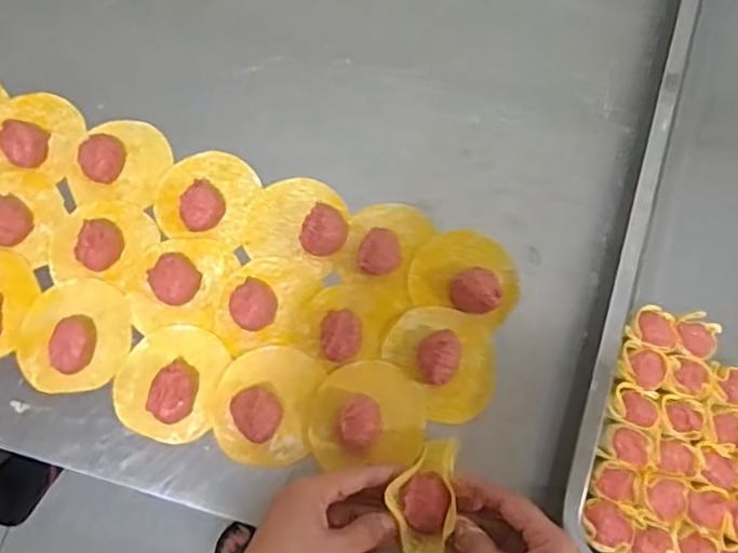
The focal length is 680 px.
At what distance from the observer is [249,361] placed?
50.2 centimetres

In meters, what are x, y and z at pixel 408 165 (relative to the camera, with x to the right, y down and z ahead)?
(0.032, -0.089, 0.549)

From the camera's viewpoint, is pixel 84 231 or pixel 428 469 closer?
pixel 428 469

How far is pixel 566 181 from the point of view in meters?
0.538

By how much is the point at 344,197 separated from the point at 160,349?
7.12 inches

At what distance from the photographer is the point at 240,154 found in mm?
550

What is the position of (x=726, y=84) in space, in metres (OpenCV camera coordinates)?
(0.318, -0.170, 0.602)

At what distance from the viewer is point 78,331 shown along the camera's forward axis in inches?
19.31

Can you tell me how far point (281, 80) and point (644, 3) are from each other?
31.0cm

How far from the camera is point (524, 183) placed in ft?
1.763

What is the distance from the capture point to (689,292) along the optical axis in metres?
0.519

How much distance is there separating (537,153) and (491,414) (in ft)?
0.688

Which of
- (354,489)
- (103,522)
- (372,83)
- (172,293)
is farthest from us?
(103,522)

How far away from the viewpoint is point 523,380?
49.3cm

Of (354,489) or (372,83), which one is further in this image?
(372,83)

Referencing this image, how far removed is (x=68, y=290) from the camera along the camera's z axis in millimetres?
519

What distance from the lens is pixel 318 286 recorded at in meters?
0.518

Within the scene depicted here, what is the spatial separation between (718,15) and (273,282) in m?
0.443

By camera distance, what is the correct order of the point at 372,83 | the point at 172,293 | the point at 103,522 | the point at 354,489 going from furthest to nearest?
1. the point at 103,522
2. the point at 372,83
3. the point at 172,293
4. the point at 354,489

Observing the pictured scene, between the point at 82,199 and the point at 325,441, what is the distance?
264mm

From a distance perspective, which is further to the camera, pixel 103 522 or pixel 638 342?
pixel 103 522

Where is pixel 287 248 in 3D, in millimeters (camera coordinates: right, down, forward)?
(-62, -21, 527)

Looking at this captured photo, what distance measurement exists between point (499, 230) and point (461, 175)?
0.055m
